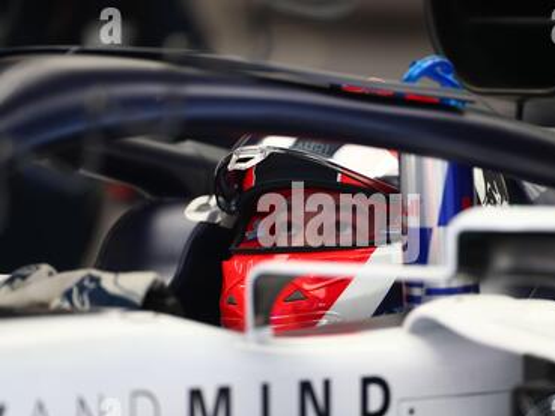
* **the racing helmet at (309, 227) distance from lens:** 7.9 feet
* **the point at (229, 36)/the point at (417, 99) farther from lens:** The point at (229, 36)
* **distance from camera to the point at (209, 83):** 6.3 feet
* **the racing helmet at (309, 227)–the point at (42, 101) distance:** 2.0 feet
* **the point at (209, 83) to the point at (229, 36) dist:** 4.6 feet
